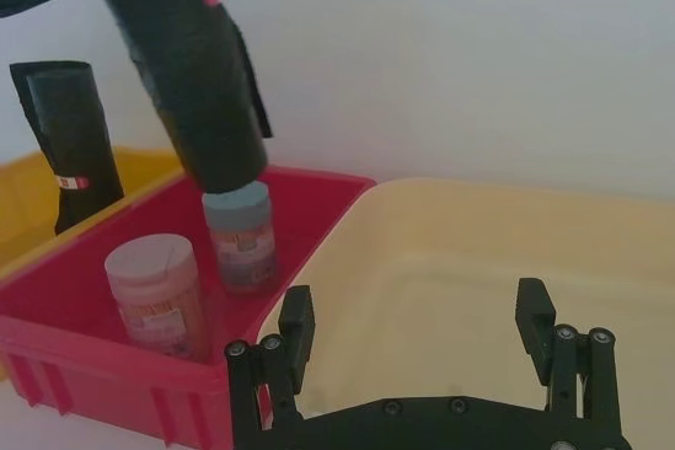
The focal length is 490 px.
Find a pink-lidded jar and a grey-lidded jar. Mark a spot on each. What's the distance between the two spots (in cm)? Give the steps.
Pink-lidded jar: pixel (151, 269), depth ≈ 28.1 cm
Grey-lidded jar: pixel (236, 214), depth ≈ 35.1 cm
Offset across the image ≈ 4.1 cm
Depth offset = 35.1 − 28.1 = 7.0 cm
Straight-line distance = √(offset across the image² + depth offset²) = √(4.1² + 7.0²) = 8.1 cm
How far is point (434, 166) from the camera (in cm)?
42.9
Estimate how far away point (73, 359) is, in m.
0.237
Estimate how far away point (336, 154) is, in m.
0.457
